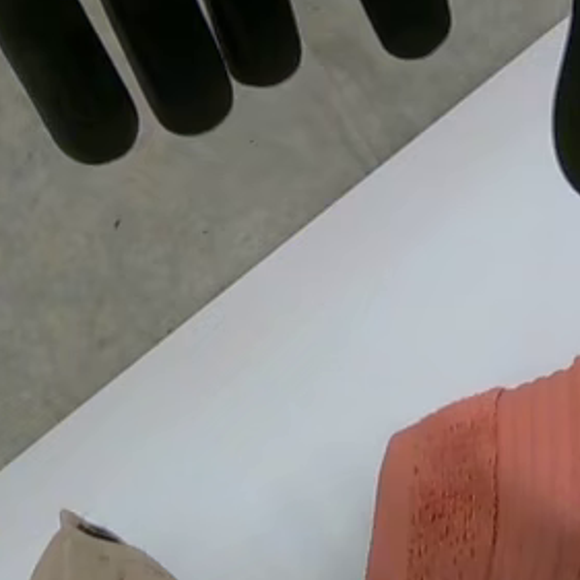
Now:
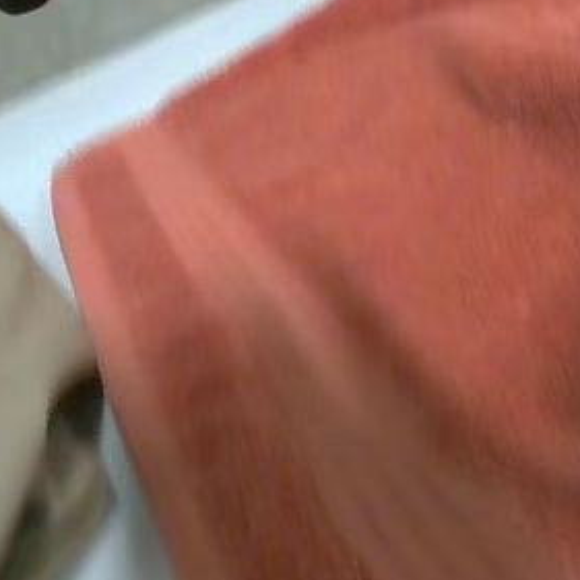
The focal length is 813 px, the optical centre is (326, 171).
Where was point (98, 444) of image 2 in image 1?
out of view
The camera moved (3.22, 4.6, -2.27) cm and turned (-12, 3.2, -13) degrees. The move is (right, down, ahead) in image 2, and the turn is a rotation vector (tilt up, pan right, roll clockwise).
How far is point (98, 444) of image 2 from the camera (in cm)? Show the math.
Same point in image 1: out of view, so can't triangulate
Depth ≈ 24.1 cm
